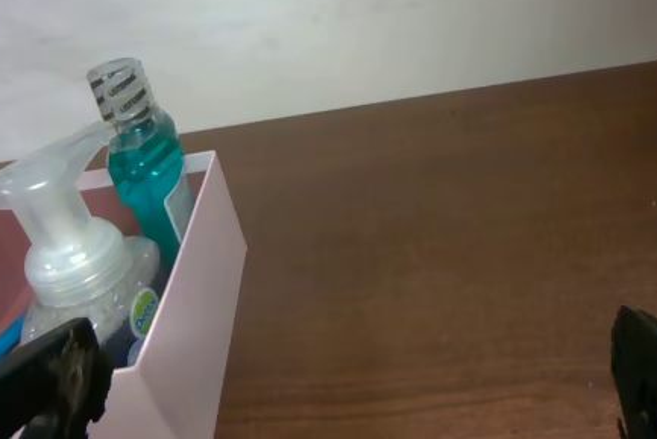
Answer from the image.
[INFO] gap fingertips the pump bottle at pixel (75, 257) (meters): 0.166
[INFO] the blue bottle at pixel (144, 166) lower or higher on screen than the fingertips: higher
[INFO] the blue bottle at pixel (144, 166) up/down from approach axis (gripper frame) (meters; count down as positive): 0.049
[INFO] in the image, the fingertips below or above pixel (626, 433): above
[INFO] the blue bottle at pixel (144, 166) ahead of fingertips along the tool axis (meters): 0.188
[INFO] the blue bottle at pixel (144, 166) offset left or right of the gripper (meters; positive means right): -0.113
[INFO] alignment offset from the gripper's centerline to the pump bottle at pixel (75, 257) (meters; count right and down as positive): -0.115, 0.055
